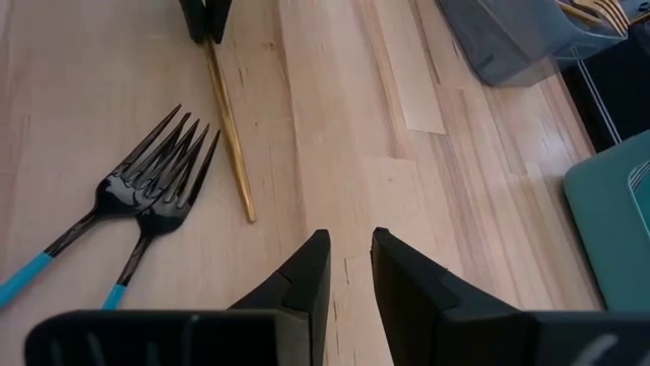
Where along the depth axis is pixel (372, 56), counting from the camera?
(1) 26.0 centimetres
(2) 16.3 centimetres
-> 1
Is pixel (91, 121) farther from the camera than pixel (608, 131), or is it the other way around?
(1) pixel (91, 121)
(2) pixel (608, 131)
-> 2
Give me the range from the camera to pixel (257, 155).
(1) 5.0 centimetres
(2) 18.3 centimetres
(3) 35.0 centimetres
(4) 9.6 centimetres
-> 2
Depth estimate for pixel (381, 194), please.
(1) 21.3 centimetres
(2) 38.7 centimetres
(3) 70.4 centimetres
-> 1
Given pixel (503, 180) and pixel (297, 287), return the one farther from the camera.
(1) pixel (503, 180)
(2) pixel (297, 287)
-> 1
Can you estimate how far pixel (257, 155) is from pixel (381, 194)?
(1) 4.7 centimetres
(2) 8.3 centimetres
-> 2
distance from pixel (91, 121) to pixel (297, 287)?
(1) 31.0 centimetres
(2) 14.1 centimetres
(3) 6.4 centimetres
(4) 2.9 centimetres
-> 2
